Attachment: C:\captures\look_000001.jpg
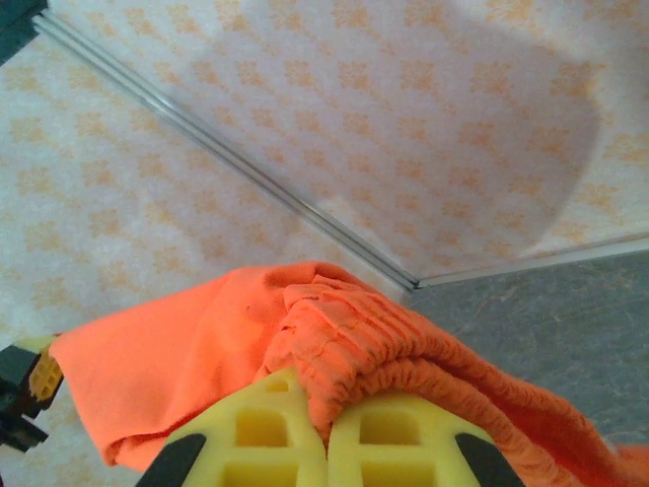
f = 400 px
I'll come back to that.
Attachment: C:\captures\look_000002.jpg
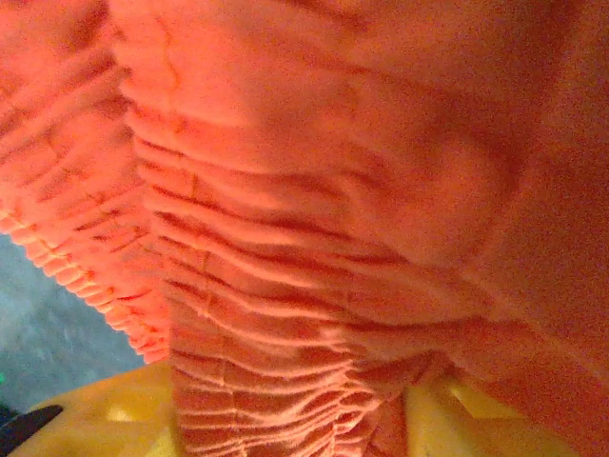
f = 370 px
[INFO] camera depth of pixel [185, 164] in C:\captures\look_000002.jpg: 2.5in.
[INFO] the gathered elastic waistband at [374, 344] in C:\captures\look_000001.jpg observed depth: 2.9in.
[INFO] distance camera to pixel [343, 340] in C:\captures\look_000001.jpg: 2.9in.
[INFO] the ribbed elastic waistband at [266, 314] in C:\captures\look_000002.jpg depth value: 2.6in.
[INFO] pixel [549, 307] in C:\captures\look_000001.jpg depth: 25.5in.
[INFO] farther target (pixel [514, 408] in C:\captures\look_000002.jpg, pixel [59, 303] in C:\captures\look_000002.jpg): Pixel [59, 303] in C:\captures\look_000002.jpg.
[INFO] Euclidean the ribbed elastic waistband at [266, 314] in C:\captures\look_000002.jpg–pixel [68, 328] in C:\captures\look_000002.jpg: 5.9in.
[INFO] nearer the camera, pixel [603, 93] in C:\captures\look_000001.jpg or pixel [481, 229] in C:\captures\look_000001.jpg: Pixel [603, 93] in C:\captures\look_000001.jpg.
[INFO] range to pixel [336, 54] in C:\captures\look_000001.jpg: 21.8in.
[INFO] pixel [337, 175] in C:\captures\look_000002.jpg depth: 2.4in.
